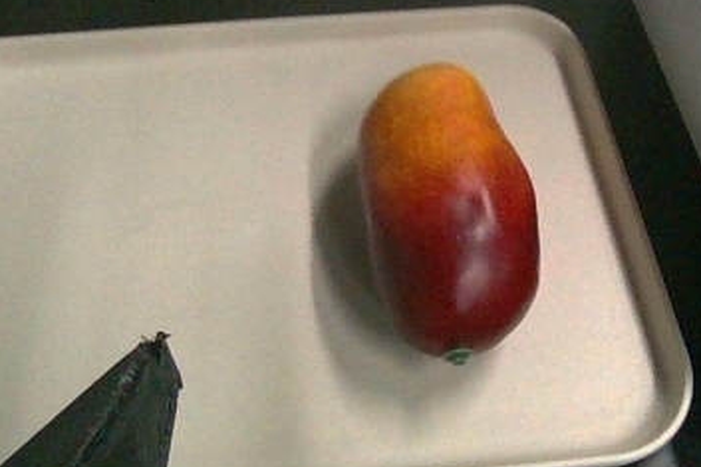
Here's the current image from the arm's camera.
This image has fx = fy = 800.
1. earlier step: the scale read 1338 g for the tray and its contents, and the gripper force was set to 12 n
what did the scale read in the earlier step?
1338 g
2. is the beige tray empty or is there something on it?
something's on it
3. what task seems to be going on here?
picking up the fruit from the tray
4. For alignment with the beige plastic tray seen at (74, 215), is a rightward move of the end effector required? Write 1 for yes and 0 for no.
0
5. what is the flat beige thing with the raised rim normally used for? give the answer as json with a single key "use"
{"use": "holding or carrying items"}
